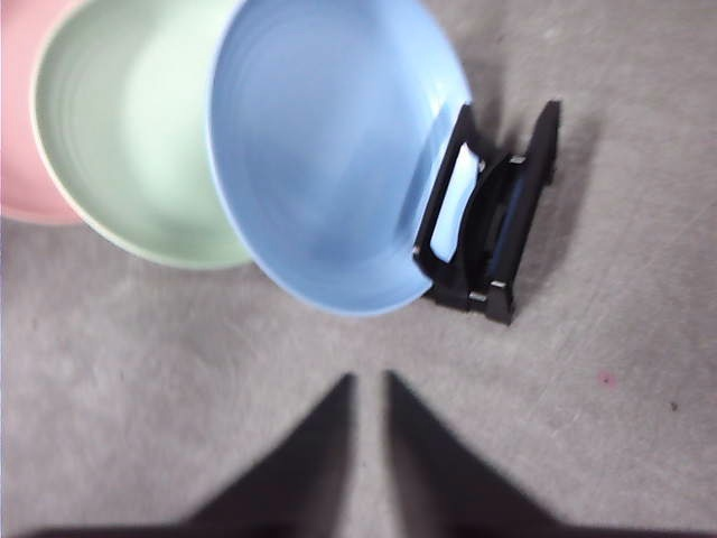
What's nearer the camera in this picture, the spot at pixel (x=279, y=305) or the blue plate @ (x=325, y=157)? Pretty sure it's the blue plate @ (x=325, y=157).
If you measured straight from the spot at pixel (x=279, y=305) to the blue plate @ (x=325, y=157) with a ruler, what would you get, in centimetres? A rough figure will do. 12 cm
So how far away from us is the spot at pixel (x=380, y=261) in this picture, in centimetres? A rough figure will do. I'd estimate 33 cm.
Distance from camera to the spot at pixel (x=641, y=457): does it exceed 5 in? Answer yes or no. yes
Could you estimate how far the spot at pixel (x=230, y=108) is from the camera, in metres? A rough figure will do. Looks like 0.26 m.
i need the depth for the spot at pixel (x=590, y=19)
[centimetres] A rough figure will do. Close to 39 cm.
